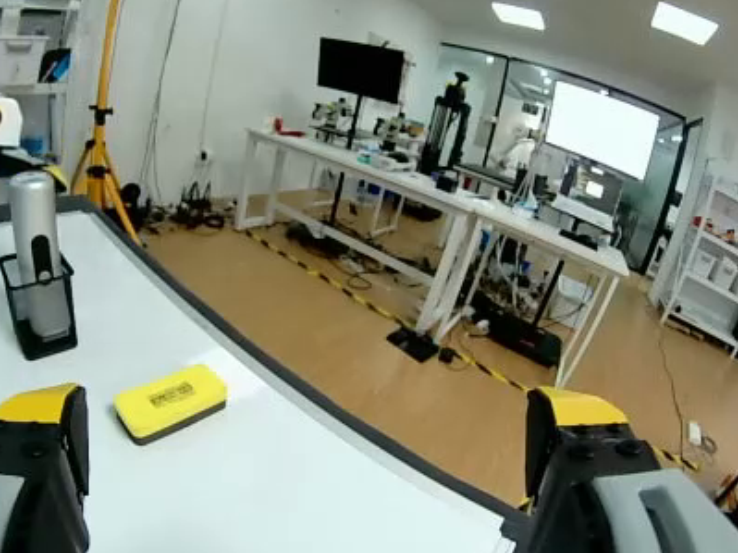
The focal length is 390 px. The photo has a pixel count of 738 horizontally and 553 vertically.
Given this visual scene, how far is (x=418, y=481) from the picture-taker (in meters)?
0.344

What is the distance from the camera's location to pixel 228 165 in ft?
9.812

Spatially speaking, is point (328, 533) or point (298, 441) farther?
point (298, 441)

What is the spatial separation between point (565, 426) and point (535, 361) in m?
2.267

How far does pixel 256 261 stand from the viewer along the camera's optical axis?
92.12 inches

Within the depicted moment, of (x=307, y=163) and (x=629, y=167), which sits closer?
(x=629, y=167)

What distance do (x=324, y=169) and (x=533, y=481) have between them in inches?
170.09

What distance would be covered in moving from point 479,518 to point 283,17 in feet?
11.507

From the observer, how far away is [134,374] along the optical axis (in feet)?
1.161

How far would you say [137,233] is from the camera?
2.218 metres

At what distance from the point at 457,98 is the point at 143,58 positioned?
3.208m

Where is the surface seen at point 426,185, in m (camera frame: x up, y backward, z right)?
(0.448, -1.919, 0.296)

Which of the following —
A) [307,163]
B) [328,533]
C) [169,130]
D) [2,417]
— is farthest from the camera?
[307,163]

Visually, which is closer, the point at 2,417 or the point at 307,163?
the point at 2,417

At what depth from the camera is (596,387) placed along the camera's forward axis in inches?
76.98

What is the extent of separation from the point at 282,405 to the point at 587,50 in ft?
18.584

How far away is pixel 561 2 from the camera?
287.8 centimetres

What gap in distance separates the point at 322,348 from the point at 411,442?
0.619 m

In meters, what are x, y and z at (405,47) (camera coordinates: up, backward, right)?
(2.949, -4.461, 0.580)

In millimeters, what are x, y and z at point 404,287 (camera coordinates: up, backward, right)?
(-75, -2562, 231)

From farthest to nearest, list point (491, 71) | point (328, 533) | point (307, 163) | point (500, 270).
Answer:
point (491, 71) > point (307, 163) > point (500, 270) > point (328, 533)

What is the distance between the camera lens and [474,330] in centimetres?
225.9

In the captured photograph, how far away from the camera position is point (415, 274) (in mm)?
2343
